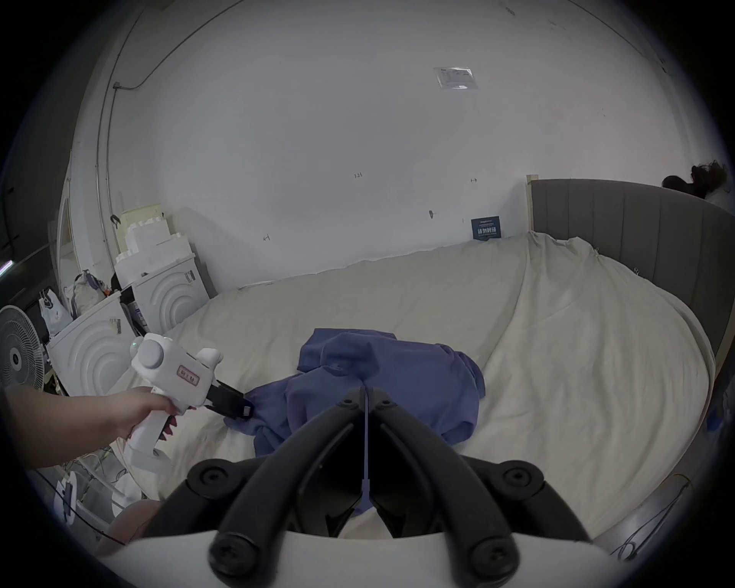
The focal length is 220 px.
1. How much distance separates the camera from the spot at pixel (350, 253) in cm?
about 122 centimetres
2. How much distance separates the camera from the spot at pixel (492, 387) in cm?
about 28 centimetres
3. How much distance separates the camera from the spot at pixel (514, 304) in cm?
about 44 centimetres
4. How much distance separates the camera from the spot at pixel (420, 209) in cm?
about 109 centimetres
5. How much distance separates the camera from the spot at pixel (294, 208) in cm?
about 114 centimetres
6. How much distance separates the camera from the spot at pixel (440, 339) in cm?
about 41 centimetres
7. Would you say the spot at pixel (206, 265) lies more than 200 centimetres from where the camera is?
no
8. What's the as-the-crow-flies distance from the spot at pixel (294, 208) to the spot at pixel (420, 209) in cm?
about 71 centimetres
